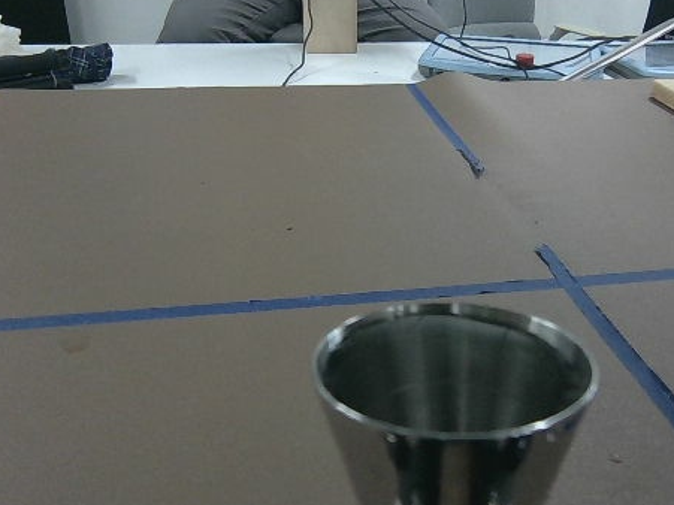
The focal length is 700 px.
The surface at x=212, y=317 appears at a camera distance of 34.4 cm.
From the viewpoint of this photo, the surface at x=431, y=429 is 15.8 cm away.
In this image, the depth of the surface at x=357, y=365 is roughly 15.1 cm.
